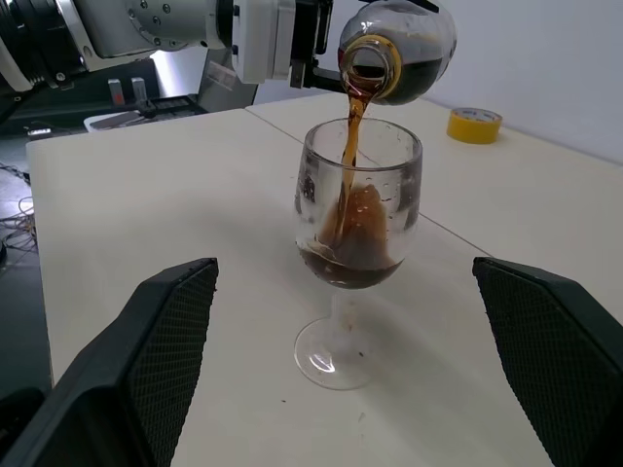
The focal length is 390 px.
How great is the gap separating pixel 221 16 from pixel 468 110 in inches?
22.17

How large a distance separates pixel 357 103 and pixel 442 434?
0.681ft

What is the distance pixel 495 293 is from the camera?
92mm

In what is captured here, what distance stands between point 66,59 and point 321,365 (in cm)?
28.3

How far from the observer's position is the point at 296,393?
0.858 ft

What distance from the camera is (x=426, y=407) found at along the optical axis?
25.6 cm

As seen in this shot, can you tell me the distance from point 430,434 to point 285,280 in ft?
0.563

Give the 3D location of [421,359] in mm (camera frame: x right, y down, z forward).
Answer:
(86, 95, 286)

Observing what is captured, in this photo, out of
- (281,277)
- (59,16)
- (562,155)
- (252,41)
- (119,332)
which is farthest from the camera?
(562,155)

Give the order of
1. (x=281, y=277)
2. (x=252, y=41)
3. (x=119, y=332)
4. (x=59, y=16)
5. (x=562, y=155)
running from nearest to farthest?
(x=119, y=332), (x=252, y=41), (x=59, y=16), (x=281, y=277), (x=562, y=155)

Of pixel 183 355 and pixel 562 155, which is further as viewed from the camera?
pixel 562 155

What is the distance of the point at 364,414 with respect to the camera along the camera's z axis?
0.820ft

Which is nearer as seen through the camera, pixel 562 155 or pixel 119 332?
pixel 119 332

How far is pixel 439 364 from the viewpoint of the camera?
284mm

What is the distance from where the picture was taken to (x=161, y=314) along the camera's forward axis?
68 millimetres

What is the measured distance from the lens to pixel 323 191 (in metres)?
0.192

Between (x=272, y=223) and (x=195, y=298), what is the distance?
0.349m

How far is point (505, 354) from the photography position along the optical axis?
8.8 cm

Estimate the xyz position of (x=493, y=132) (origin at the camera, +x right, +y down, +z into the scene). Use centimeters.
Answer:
(31.5, -16.9, 64.0)

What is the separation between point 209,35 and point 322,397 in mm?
252

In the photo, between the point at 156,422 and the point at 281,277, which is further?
the point at 281,277

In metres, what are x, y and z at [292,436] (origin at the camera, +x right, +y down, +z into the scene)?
(-0.008, 0.126, 0.237)

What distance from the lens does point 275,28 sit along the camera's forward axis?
193mm
